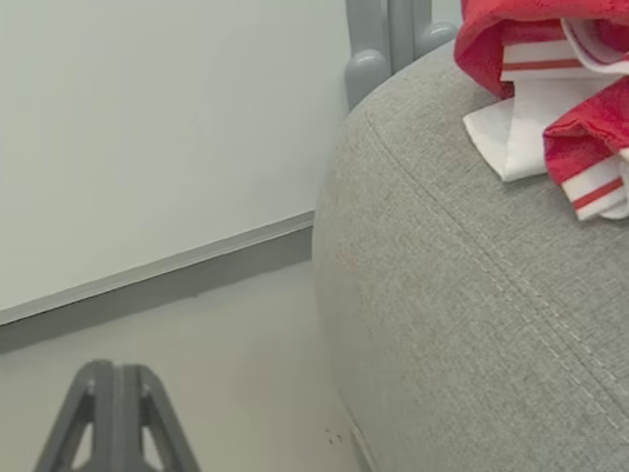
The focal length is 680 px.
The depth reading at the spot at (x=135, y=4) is 66.8 centimetres.
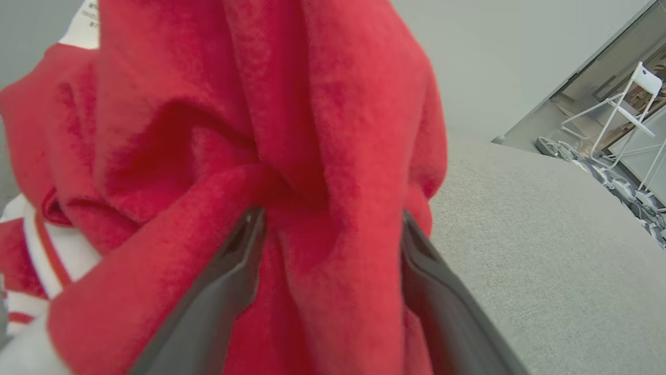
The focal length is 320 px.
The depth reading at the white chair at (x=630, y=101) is 273.9 centimetres.
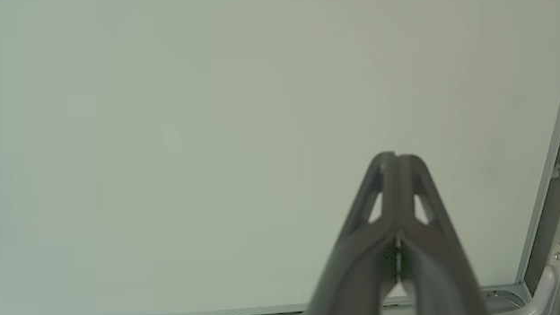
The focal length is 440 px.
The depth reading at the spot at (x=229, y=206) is 89.2 centimetres.
